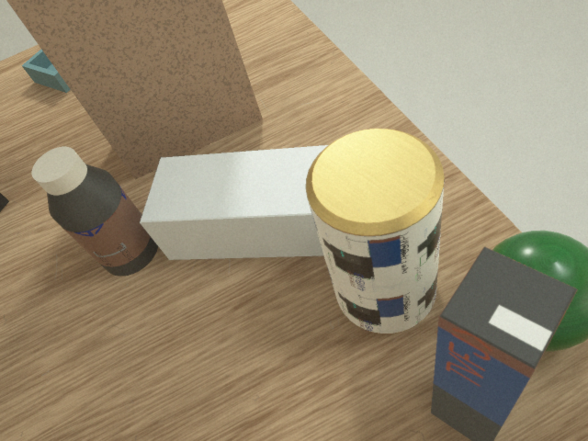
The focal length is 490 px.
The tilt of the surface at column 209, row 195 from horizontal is 0 degrees.
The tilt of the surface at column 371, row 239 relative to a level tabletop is 88 degrees.
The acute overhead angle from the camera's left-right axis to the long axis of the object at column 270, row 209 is 5 degrees.
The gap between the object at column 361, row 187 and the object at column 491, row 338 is 3.3 centimetres.
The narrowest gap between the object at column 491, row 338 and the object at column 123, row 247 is 23.0 centimetres.
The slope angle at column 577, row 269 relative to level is 23 degrees.
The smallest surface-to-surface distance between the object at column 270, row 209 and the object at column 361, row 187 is 0.7 centimetres.
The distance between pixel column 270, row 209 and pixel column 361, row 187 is 10.4 centimetres.
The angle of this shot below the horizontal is 53 degrees.
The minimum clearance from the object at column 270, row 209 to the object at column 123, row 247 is 1.3 centimetres.
